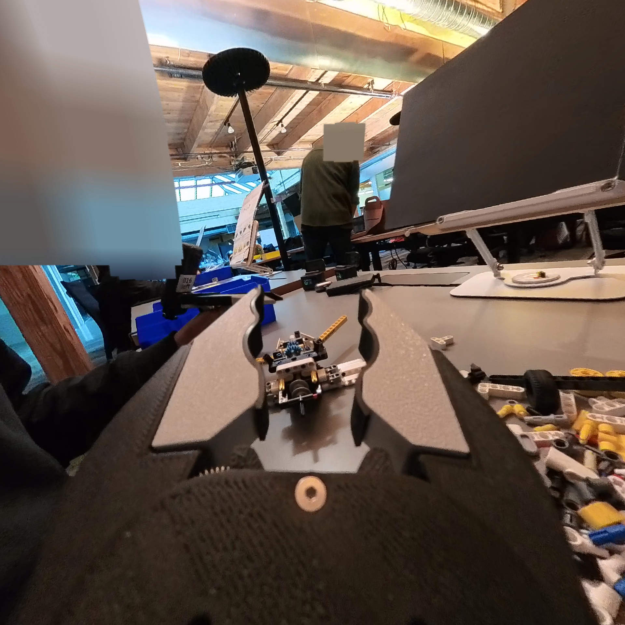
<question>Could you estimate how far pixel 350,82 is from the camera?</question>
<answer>Approximately 4.46 meters</answer>
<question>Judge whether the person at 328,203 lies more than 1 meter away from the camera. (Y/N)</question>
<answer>Y</answer>
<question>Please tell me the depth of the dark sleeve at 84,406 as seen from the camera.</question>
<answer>Approximately 0.38 meters</answer>
